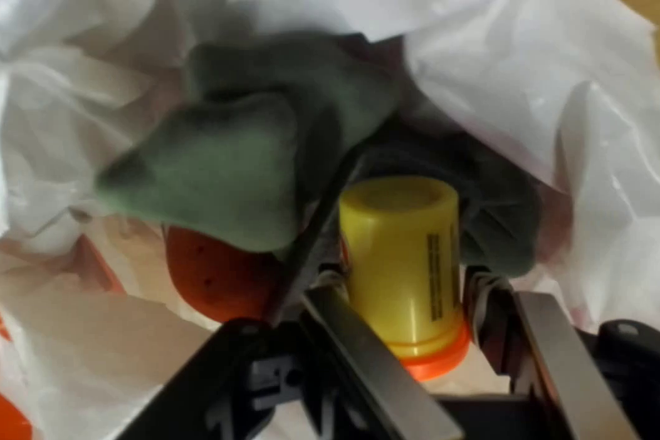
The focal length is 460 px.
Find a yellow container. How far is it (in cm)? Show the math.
Position in the image: (398, 210)
Endpoints: (347, 283), (458, 274)
Size in the image = √((458 - 347)² + (283 - 274)²) = 111 px
True size ≈ 3.5 cm
Depth = focal length · true size / size in the image = 460 · 3.5 / 111 = 14.5 cm
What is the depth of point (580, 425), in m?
0.08
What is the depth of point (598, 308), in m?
0.18
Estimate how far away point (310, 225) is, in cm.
16.5
